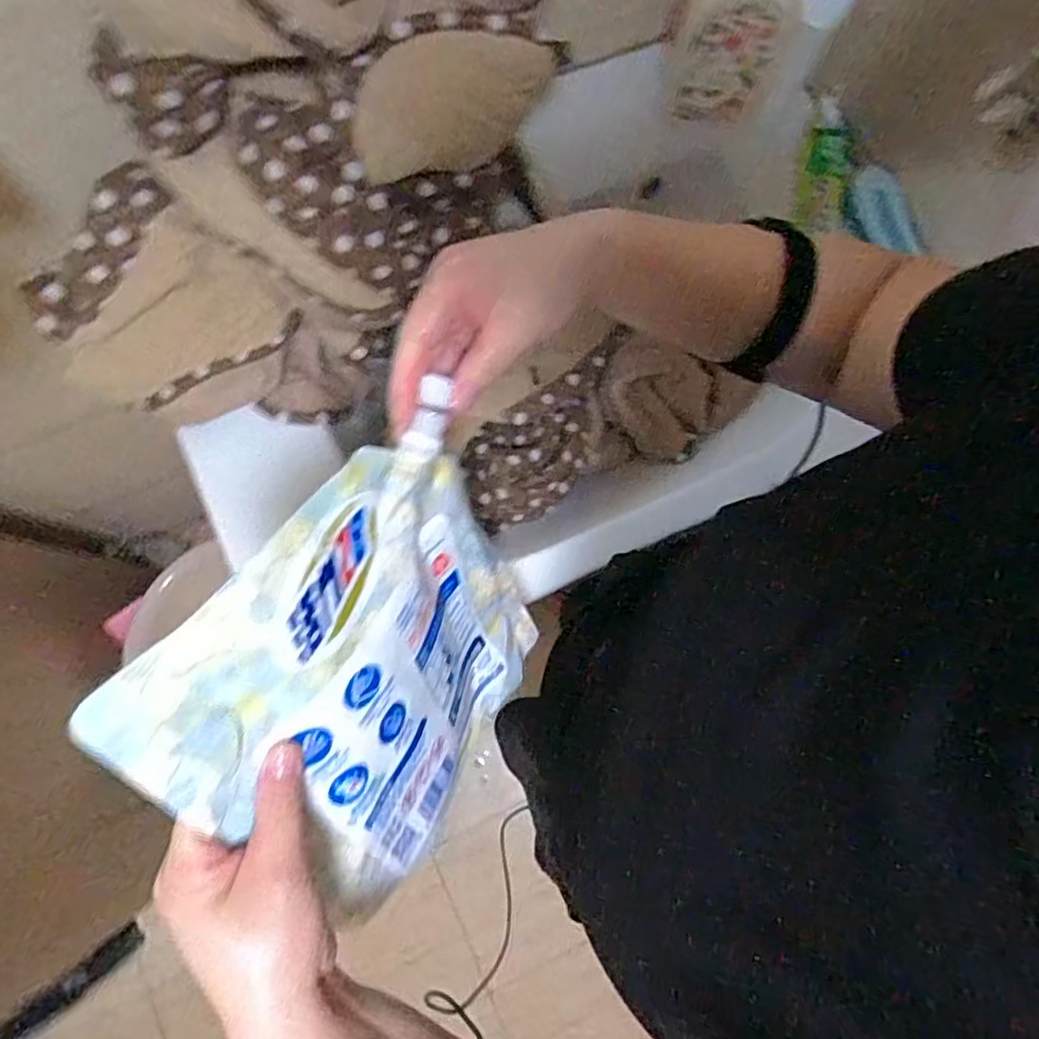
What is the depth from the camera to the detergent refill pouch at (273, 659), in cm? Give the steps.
Edges: (70, 738), (448, 383)
Real size across the line of sight ~ 30.5 cm
Apparent size = sqrt((448 - 70)**2 + (738 - 383)**2) = 519 px
Focal length ~ 650 px
Depth = focal length * real size / apparent size = 650 * 30.5 / 519 = 38.2 cm
